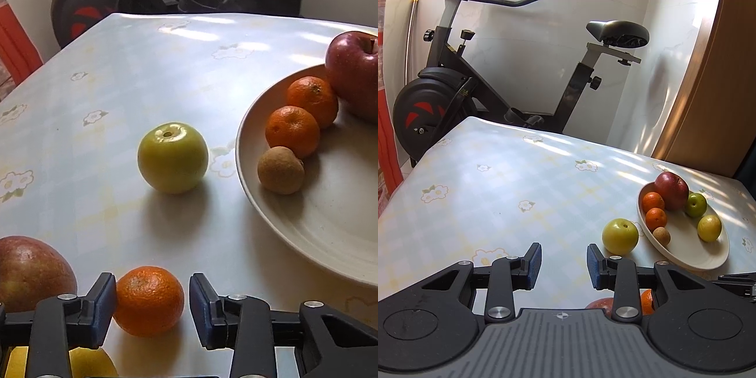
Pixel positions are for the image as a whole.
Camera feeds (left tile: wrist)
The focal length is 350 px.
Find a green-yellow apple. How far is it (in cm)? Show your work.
Pixel: (173, 157)
Opposite edges: (173, 122), (173, 194)
Size in the image = 194 − 122 = 72 px
Actual size ≈ 4.7 cm
Distance = focal length × actual size / size in the image = 350 × 4.7 / 72 = 22.8 cm
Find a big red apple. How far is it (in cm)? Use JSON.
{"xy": [366, 76], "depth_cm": 18.5}
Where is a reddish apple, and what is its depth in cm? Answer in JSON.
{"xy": [23, 271], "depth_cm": 16.6}
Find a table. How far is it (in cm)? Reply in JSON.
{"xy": [93, 70], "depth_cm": 41.9}
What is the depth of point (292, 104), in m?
0.224
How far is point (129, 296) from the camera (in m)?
0.141
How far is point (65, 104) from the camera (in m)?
0.381
